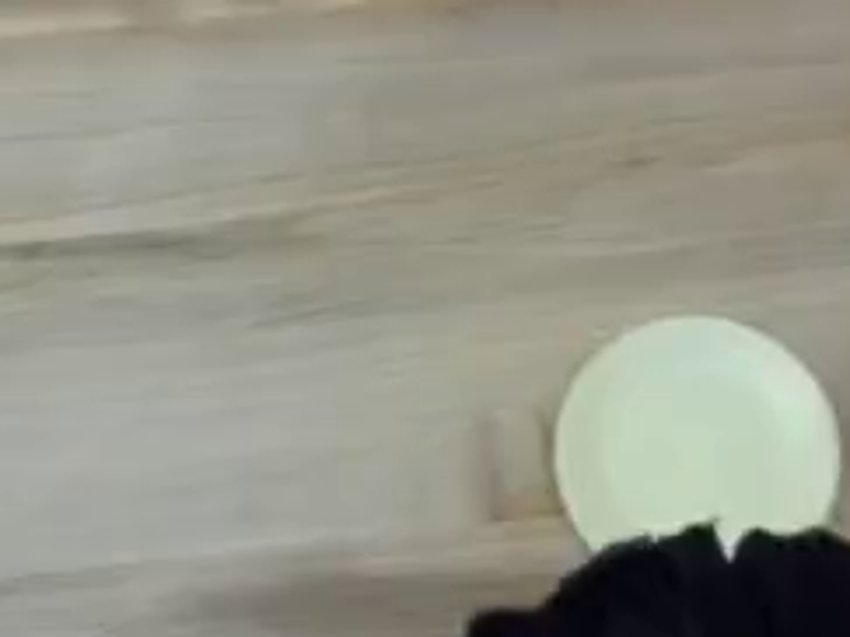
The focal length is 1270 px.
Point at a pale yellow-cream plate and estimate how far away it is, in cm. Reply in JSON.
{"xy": [701, 439], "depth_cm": 52.1}
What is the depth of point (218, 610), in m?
0.507
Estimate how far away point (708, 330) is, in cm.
52.7
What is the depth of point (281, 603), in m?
0.508
